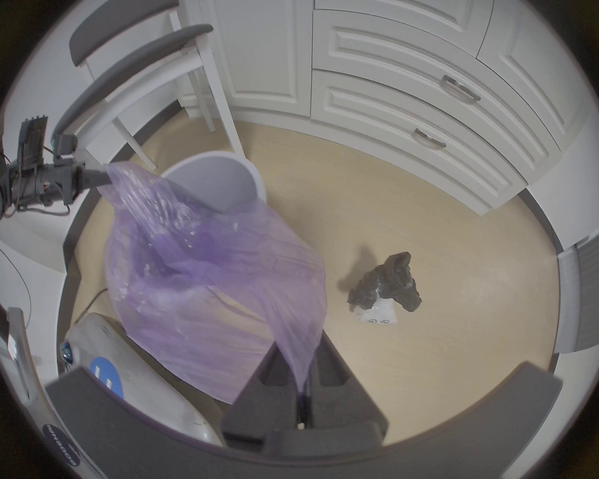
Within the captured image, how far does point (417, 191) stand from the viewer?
0.48 metres

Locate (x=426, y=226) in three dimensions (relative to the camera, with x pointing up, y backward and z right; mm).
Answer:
(45, -436, 410)

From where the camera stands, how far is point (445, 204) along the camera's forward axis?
1.532 feet

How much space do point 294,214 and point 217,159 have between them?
262 millimetres

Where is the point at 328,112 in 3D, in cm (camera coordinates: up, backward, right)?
(43.0, -45.4, 9.7)

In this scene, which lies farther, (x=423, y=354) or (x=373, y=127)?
(x=373, y=127)

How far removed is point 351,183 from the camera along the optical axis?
49.2 centimetres

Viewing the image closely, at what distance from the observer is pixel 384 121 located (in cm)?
39.5

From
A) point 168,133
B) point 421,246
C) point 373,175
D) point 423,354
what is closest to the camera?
point 423,354

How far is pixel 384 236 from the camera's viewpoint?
1.392 ft

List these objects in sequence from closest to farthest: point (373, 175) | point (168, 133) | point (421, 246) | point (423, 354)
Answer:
point (423, 354) → point (421, 246) → point (373, 175) → point (168, 133)

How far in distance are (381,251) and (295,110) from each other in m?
0.56

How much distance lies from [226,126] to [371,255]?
513 mm

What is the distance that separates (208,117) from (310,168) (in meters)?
0.54

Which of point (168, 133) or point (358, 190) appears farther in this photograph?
point (168, 133)

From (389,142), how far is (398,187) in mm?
155

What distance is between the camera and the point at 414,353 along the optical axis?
1.016 ft

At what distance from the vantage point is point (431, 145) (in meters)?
0.37

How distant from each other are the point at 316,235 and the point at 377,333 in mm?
292

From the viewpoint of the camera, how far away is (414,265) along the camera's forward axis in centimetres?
39.3

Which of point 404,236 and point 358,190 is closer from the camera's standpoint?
point 404,236

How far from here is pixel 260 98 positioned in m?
0.49

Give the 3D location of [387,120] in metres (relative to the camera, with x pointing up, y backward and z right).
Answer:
(0.365, -0.387, 0.268)
